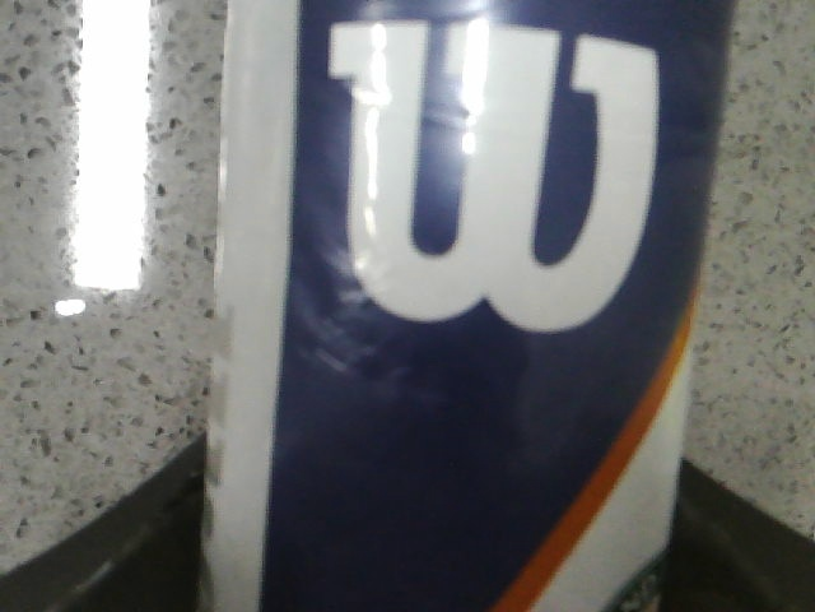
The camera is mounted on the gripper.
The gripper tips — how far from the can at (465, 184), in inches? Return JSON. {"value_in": 2.6}
